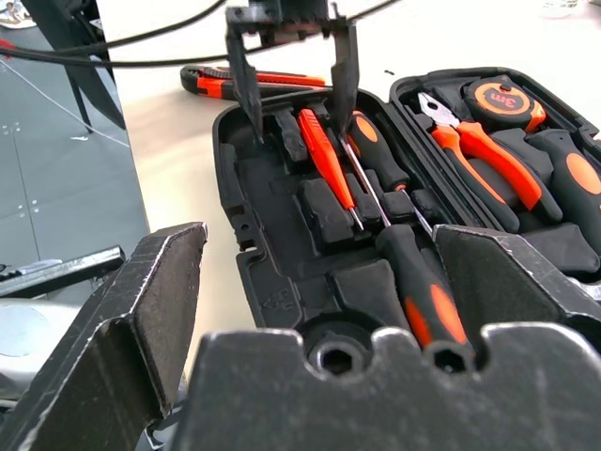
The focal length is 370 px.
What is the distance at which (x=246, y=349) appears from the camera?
49 mm

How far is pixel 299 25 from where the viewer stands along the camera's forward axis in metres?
0.236

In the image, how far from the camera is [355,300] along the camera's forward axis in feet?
0.654

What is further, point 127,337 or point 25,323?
point 25,323

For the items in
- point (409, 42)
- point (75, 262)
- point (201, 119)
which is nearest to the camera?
point (201, 119)

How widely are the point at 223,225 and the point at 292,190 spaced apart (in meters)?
0.054

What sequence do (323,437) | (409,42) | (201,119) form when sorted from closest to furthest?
(323,437)
(201,119)
(409,42)

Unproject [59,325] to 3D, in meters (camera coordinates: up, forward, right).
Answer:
(-0.094, 0.330, -0.214)

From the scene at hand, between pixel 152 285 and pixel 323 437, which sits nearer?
pixel 323 437

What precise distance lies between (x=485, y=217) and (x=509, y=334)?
199 millimetres

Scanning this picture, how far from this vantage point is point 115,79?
35.4cm

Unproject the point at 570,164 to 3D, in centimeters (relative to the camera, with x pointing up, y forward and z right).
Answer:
(3.9, 25.7, 19.0)

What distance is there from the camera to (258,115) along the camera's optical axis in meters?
0.262

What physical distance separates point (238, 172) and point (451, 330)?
0.166 m

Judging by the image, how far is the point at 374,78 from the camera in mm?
366

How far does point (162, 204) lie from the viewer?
0.259m

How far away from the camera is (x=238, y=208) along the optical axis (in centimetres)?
22.7

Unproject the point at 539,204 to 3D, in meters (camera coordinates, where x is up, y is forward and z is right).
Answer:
(0.011, 0.244, 0.160)

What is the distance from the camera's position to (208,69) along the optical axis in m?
0.336

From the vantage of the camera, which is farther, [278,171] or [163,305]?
[278,171]

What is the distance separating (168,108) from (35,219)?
1006mm

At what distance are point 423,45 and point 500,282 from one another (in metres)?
0.410

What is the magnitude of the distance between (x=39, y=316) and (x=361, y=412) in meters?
0.384
